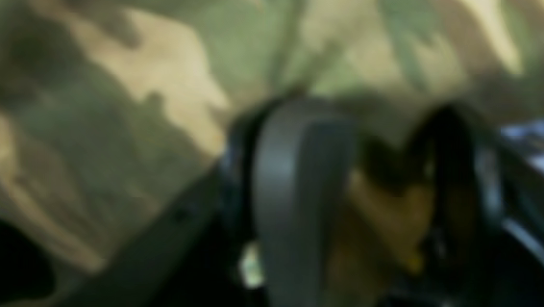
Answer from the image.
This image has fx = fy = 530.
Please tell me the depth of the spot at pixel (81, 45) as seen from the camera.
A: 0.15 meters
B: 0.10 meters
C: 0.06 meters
A
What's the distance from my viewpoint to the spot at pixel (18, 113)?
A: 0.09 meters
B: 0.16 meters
B
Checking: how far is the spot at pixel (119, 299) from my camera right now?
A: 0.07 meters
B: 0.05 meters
A
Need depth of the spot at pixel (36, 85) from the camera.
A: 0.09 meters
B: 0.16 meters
B
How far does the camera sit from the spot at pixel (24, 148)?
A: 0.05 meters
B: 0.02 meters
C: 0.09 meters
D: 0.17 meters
D
